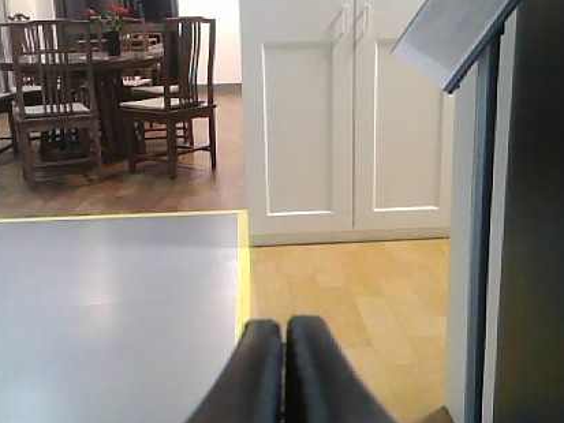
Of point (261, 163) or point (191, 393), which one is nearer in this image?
point (191, 393)

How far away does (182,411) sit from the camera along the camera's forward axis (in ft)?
6.020

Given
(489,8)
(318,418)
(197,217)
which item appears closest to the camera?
(318,418)

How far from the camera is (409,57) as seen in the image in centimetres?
87.1

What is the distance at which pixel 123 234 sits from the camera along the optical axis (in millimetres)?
3288

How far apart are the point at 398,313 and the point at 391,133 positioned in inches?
35.81

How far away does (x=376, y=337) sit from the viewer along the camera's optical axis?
87.10 inches

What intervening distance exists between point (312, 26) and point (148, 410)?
1698 millimetres

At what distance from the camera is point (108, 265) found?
9.420ft

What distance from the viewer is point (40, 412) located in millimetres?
1812

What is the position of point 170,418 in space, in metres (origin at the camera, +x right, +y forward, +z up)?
(-0.298, 1.792, -0.551)

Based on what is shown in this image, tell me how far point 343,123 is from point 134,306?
1186mm

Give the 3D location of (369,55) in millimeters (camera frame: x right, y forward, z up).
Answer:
(369, 2827, 660)

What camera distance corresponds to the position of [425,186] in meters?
3.010

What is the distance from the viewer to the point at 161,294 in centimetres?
256.0

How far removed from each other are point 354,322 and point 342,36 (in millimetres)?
1217

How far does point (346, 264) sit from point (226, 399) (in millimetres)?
2756

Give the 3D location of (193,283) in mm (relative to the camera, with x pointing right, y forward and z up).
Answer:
(-350, 2635, -285)

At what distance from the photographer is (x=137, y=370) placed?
6.596ft

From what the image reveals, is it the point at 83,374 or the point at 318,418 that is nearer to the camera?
the point at 318,418

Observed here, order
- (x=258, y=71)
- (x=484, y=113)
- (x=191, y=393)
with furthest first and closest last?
(x=258, y=71) > (x=191, y=393) > (x=484, y=113)

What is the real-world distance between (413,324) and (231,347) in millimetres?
622

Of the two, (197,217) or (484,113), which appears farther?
(197,217)
